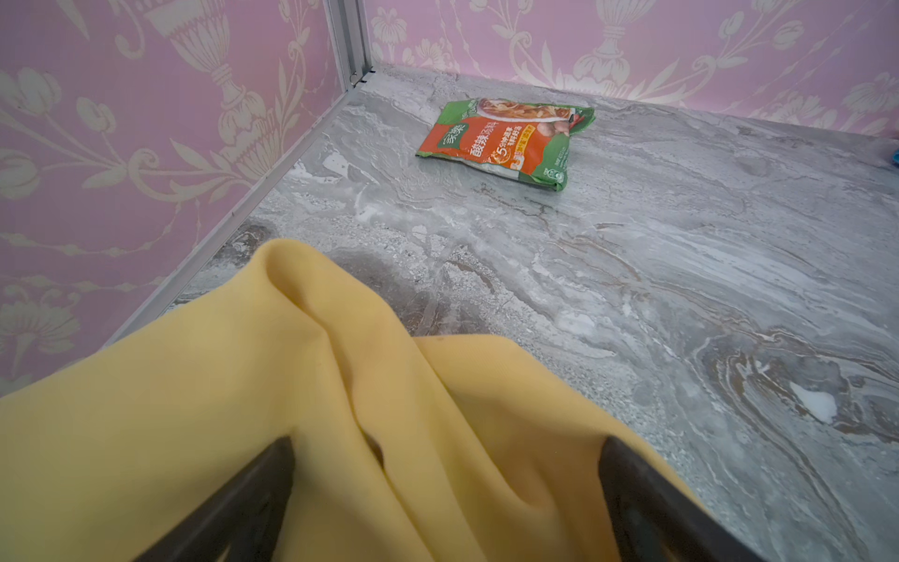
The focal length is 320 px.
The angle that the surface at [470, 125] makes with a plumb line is 70 degrees.
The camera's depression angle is 54 degrees.
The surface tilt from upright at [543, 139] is 83 degrees.
